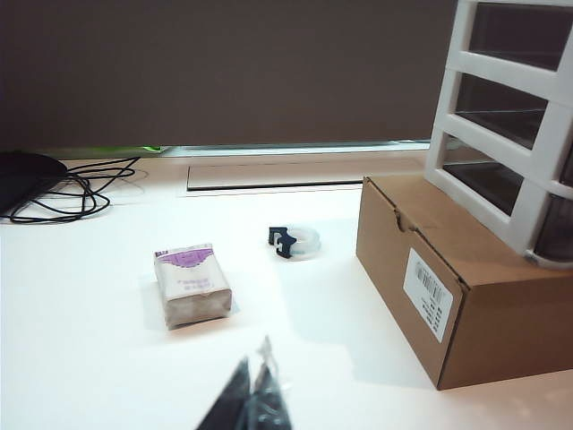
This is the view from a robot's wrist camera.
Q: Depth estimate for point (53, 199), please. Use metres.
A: Approximately 0.52 m.
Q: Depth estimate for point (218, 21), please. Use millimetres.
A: Roughly 588 mm from the viewpoint.
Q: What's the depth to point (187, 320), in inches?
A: The depth is 13 in.
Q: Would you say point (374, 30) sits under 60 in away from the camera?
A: Yes.
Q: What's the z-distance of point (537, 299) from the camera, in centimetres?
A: Maybe 26 cm.
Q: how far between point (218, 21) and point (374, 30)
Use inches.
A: roughly 9 in
